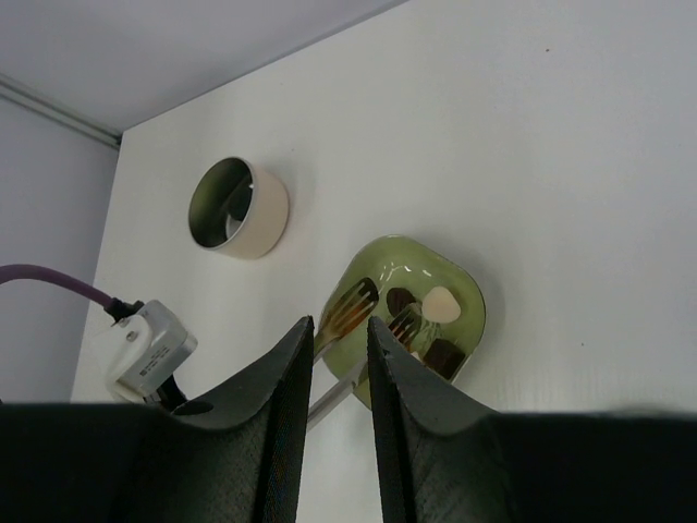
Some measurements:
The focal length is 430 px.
nearer item, pixel (447,51) vs pixel (263,58):
Pixel (447,51)
pixel (107,333) camera depth:
23.8 centimeters
dist pixel (107,333) to pixel (297,201):
31.5 centimeters
pixel (413,116) depth from viewpoint:
45.7 centimeters
lens-to-pixel (297,201) distance:
52.2 centimeters
pixel (154,29) z-depth:
59.1 centimeters
